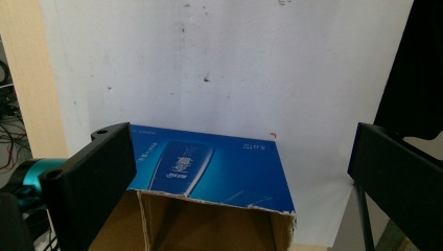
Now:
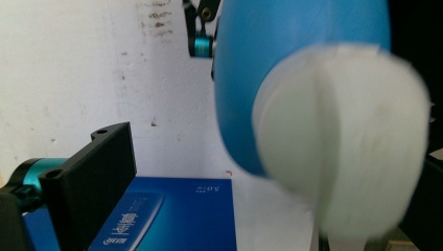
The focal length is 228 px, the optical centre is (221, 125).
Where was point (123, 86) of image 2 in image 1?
[182, 38]
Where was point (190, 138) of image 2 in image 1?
[240, 97]
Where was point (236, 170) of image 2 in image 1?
[281, 133]
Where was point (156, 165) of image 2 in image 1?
[203, 121]
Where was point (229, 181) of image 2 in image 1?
[273, 143]
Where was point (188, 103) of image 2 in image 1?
[243, 60]
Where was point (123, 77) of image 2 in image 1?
[183, 30]
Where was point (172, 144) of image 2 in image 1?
[222, 101]
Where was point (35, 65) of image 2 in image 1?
[101, 12]
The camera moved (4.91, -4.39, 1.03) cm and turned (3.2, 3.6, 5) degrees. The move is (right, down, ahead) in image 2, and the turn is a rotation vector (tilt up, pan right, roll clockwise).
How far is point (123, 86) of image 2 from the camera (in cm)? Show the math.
In image 1: (182, 38)
Lens distortion: small
Corrected for the turn = (182, 38) rotated by (-3.2, -3.6, -5) degrees = (161, 56)
Shift in x = 161 - 123 = 38 px
Pixels from centre = 161 - 221 = -60 px
Depth = (focal length · move right - pixels from centre · move ahead) / shift = (228 · 4.91 - (-60) · 1.03) / 38 = (1119.48 - (-61.8)) / 38 = 1181.28 / 38 = 31.1 cm
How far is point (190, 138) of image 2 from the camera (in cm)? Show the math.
In image 1: (240, 97)
Lens distortion: small
Corrected for the turn = (240, 97) rotated by (-3.2, -3.6, -5) degrees = (224, 109)
Shift in x = 224 - 190 = 34 px
Pixels from centre = 224 - 221 = 3 px
Depth = (focal length · move right - pixels from centre · move ahead) / shift = (228 · 4.91 - 3 · 1.03) / 34 = (1119.48 - 3.09) / 34 = 1116.39 / 34 = 32.8 cm
